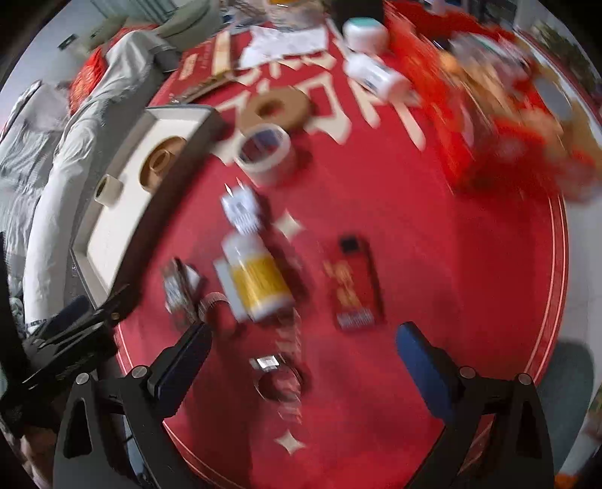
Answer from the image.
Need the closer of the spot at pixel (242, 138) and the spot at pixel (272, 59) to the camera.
the spot at pixel (242, 138)
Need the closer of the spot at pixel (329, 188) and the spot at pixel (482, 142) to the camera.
the spot at pixel (482, 142)
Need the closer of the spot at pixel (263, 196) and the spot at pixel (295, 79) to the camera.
the spot at pixel (263, 196)
